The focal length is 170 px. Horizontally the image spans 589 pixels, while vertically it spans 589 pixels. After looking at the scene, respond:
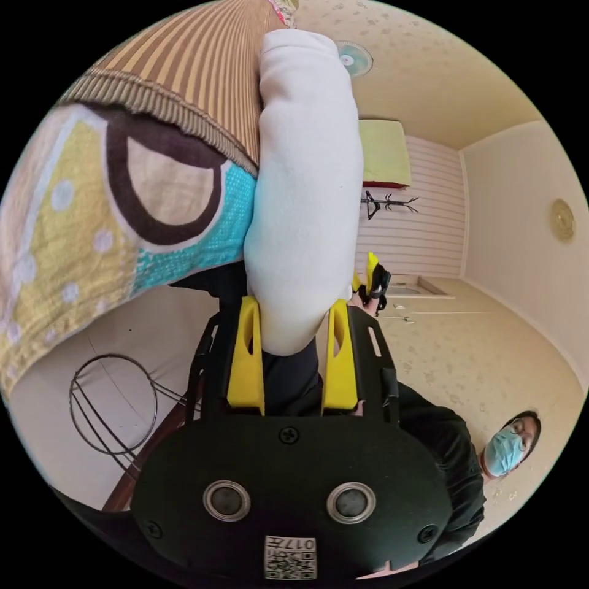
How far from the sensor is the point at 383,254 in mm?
2972

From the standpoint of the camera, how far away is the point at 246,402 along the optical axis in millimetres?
62

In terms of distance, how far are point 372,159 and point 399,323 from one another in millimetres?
2405

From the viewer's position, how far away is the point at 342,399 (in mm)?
64

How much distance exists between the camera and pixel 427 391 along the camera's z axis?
729 mm

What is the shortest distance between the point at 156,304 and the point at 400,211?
3539 millimetres

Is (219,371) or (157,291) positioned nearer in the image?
(219,371)

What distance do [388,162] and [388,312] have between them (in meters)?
2.294

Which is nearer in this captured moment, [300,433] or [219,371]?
[300,433]

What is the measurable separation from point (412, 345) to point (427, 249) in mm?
2694

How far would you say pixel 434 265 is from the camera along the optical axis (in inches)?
112.86

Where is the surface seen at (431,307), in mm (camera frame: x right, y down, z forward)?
(1639, 76, 1727)

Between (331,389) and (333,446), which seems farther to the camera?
(331,389)

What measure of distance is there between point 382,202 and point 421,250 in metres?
1.253

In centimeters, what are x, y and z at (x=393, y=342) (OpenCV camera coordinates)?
(77.3, 32.3, 123.4)

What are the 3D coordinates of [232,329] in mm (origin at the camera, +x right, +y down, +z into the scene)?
(-36, 15, 91)

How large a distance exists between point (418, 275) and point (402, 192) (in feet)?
5.512

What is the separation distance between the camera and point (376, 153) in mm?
1886

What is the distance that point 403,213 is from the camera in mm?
2540

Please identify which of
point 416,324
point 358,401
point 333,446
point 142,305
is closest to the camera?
point 333,446

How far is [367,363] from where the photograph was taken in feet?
0.250

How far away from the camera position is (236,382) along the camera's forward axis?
6.9 centimetres

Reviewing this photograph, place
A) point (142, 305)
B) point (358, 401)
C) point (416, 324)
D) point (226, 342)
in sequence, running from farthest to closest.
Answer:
point (416, 324) → point (142, 305) → point (226, 342) → point (358, 401)
